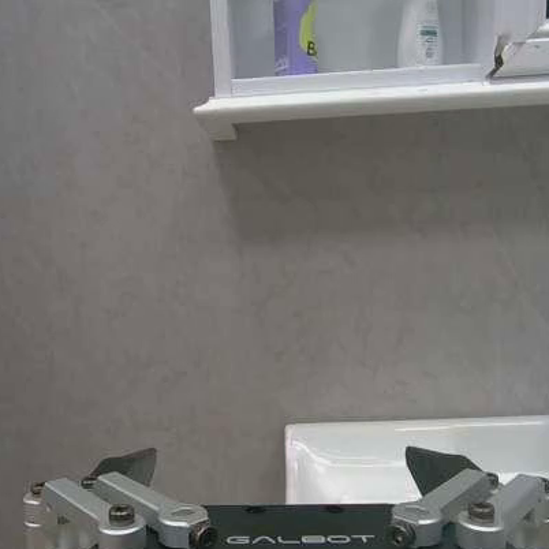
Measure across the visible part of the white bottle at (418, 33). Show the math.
True size ≈ 4.2 cm
Opposite edges: (400, 33), (441, 33)
Size in pixels = 441 - 400 = 41 px
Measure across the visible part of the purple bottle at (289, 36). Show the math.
True size ≈ 4.1 cm
Opposite edges: (275, 37), (315, 36)
Size in pixels = sqrt((315 - 275)^2 + (37 - 36)^2) = 40 px
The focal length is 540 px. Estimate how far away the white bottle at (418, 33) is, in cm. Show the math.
Distance = focal length * true size / size in pixels = 540 * 4.2 / 41 = 55.3 cm
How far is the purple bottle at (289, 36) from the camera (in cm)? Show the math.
Distance = focal length * true size / size in pixels = 540 * 4.1 / 40 = 55.4 cm
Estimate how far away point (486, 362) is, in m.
0.686
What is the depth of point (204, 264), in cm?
68.6
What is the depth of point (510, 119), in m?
0.633
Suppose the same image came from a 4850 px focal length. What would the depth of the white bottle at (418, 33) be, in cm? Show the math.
Distance = focal length * true size / size in pixels = 4850 * 4.2 / 41 = 496.8 cm
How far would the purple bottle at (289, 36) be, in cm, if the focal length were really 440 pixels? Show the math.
Distance = focal length * true size / size in pixels = 440 * 4.1 / 40 = 45.1 cm
